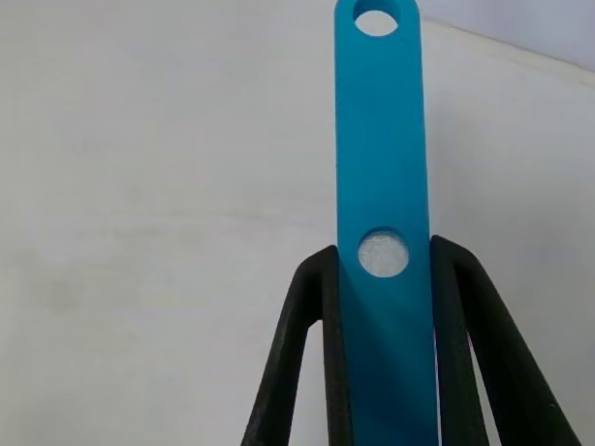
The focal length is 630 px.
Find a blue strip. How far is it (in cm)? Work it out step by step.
Pixel: (385, 178)
Edges: (339, 276), (429, 271)
Size in the image = sqrt((429 - 339)^2 + (276 - 271)^2) = 90 px
Real size ≈ 1.8 cm
Distance from the camera = focal length * real size / size in the image = 630 * 1.8 / 90 = 12.6 cm
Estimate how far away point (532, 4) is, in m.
0.235
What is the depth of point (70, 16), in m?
0.277
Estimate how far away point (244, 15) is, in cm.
26.6
